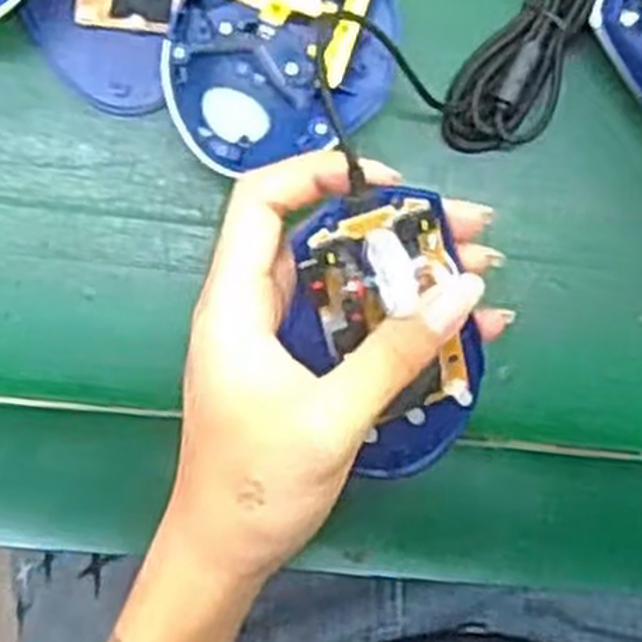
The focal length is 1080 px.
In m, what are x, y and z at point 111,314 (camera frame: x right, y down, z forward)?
(-0.075, -0.003, 0.395)

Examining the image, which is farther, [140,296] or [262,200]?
[140,296]

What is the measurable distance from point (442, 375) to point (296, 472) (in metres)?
0.071

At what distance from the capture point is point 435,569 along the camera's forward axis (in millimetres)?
406

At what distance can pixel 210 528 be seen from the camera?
339 mm

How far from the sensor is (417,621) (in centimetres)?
47.4

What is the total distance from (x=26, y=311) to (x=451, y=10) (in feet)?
0.635

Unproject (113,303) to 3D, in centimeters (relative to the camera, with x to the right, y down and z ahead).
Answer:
(-7.4, -0.7, 39.6)

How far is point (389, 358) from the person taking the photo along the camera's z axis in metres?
0.331

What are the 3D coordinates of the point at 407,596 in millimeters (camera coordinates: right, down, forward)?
(38, 119, 478)

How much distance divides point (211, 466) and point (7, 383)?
0.099m

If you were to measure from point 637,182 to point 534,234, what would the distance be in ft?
0.161

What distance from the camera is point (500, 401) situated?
0.414m

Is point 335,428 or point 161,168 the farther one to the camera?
point 161,168

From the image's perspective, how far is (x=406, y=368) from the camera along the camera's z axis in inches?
13.16

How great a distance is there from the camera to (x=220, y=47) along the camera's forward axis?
383 millimetres

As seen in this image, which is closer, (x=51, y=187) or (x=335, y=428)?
(x=335, y=428)

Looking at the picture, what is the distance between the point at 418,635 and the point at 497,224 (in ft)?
0.604

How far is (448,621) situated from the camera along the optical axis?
0.479 meters

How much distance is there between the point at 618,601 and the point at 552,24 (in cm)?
26.1

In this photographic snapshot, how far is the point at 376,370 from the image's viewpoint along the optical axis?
1.084ft
